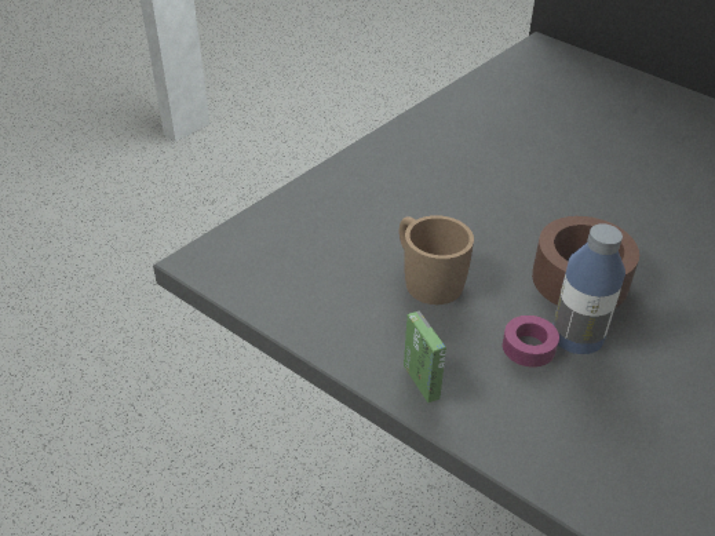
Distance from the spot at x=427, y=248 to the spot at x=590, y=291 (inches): 7.9
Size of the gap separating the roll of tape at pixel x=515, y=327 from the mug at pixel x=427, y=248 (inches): 2.7
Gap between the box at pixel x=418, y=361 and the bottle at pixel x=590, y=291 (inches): 5.7
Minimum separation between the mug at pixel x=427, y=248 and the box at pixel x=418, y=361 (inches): 3.2
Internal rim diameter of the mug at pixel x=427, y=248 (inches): 2.4
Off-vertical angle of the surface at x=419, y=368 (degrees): 0
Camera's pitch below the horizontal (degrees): 40
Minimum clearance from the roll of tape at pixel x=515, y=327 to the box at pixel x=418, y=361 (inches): 3.5
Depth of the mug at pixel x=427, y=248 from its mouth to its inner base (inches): 2.5
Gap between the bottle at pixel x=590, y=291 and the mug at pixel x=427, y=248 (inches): 3.9
